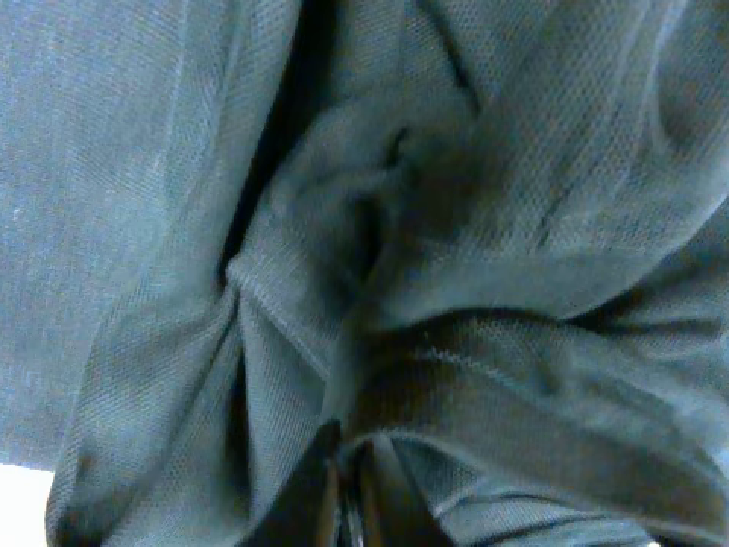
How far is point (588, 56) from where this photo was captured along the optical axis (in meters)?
0.090

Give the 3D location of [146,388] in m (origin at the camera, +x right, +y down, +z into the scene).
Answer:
(-0.047, 0.025, 0.106)

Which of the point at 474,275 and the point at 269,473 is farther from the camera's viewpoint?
the point at 269,473

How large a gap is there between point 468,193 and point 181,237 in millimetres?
59

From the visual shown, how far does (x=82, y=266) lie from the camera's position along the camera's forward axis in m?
0.103

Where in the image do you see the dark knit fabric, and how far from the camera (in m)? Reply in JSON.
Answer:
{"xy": [447, 274], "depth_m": 0.100}

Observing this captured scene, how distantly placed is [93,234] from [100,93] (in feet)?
0.092

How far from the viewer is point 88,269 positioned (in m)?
0.103

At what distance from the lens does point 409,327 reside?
0.342 feet

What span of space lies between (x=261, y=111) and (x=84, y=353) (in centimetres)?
6.7

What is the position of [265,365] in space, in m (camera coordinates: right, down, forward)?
(-0.023, 0.021, 0.113)

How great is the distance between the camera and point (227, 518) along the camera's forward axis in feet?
0.409

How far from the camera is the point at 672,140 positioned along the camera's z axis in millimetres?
98

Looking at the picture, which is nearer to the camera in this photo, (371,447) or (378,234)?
(371,447)

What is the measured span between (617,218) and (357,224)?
53 mm

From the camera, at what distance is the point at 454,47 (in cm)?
9.9

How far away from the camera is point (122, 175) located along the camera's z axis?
97 mm

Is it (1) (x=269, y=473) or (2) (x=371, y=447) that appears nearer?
(2) (x=371, y=447)
